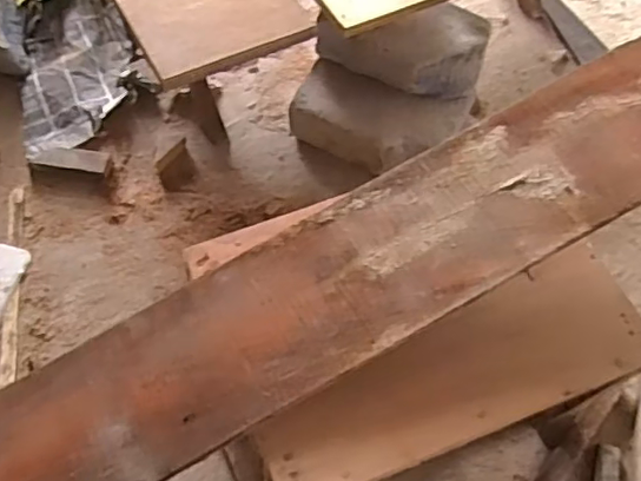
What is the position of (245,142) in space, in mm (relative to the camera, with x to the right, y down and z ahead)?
(-99, -130, 897)

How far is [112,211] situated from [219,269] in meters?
0.340

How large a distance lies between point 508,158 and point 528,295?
112 millimetres

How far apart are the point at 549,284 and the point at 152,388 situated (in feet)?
1.074

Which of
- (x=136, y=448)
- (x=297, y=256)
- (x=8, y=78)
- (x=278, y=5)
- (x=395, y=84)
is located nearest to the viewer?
(x=136, y=448)

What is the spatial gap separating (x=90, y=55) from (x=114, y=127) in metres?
0.132

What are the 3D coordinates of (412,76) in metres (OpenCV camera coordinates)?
(0.107, -0.193, 0.813)

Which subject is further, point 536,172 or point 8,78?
point 8,78

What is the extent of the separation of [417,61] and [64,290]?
19.25 inches

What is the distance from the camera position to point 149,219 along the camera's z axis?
831 mm

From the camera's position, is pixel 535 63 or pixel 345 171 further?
pixel 535 63

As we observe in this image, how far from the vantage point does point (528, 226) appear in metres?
0.548

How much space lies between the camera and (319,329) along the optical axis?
521 mm

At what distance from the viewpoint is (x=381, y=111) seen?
0.855 m

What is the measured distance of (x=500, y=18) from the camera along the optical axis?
1031 mm

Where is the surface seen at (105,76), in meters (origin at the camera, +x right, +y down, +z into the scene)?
(-0.296, -0.226, 0.918)

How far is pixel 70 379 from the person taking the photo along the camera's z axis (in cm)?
51.8

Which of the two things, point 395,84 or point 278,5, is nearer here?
point 278,5

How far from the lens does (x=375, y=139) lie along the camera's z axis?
33.22 inches

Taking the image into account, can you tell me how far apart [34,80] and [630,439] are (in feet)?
2.760

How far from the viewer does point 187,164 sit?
34.33 inches

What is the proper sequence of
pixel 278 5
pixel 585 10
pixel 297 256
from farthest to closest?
1. pixel 585 10
2. pixel 278 5
3. pixel 297 256

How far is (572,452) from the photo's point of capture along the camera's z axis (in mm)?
738
